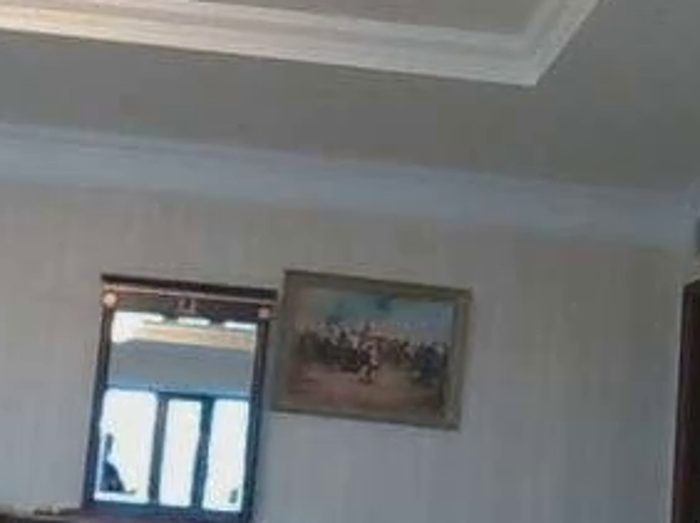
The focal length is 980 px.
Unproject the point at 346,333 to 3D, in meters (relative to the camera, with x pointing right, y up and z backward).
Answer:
(-0.022, -0.309, -4.149)

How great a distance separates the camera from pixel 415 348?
164.26 inches

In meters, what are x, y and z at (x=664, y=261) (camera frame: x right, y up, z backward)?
(1.363, -0.011, -4.405)

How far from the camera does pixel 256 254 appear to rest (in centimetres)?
418.9

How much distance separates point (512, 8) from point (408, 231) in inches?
50.07

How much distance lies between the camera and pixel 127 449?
3896 mm

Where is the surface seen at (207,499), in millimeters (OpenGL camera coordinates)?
(-586, -974, -3890)

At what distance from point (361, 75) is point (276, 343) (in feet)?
3.946

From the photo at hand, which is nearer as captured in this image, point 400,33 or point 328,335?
point 400,33

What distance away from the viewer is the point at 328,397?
13.368 feet

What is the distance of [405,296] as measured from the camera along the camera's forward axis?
166.14 inches

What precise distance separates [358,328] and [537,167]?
3.275ft

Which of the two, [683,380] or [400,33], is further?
[683,380]

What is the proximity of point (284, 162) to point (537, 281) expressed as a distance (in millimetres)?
1207

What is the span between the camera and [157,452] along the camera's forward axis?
3.910m

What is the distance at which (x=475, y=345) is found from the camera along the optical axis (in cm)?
421.1

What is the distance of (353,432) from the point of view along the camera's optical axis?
13.318 ft

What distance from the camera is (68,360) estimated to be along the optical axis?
3.981 meters

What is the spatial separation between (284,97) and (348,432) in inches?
54.33

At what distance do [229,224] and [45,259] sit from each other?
0.788m

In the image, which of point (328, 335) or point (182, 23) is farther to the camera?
point (328, 335)
